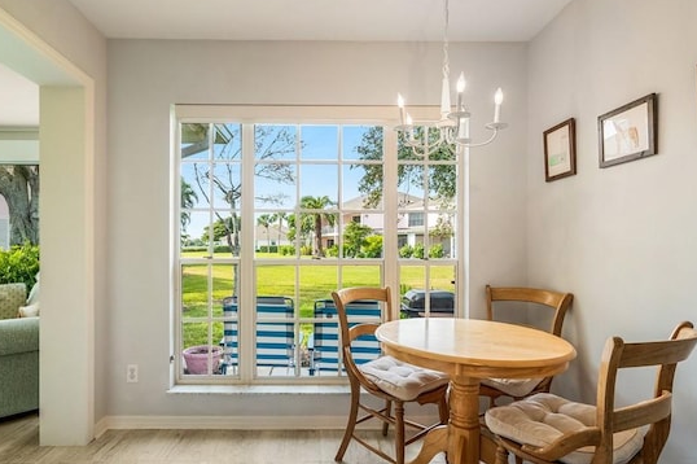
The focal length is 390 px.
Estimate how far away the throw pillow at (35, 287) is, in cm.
358.1
